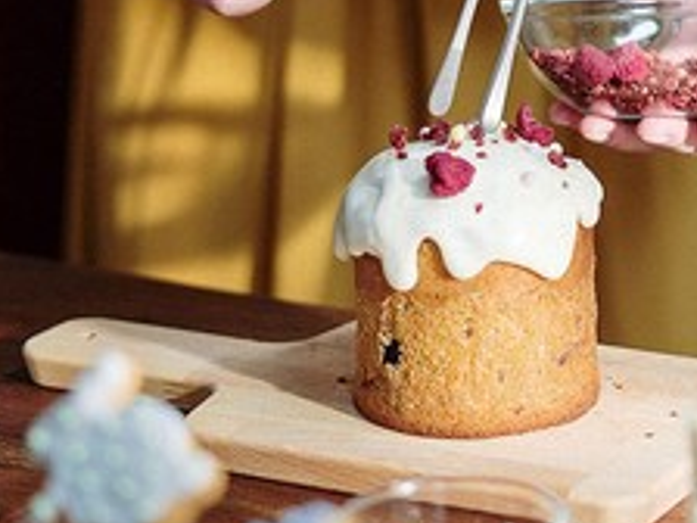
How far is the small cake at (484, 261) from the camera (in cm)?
102.2
